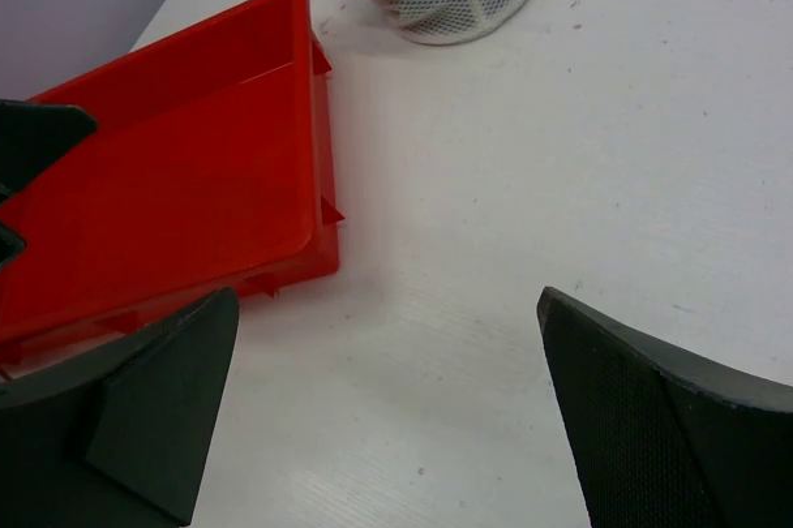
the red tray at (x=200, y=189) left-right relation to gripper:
left
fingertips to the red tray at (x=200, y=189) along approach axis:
11.0 in
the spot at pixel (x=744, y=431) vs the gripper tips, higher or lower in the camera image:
lower
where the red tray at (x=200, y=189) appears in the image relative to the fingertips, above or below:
above
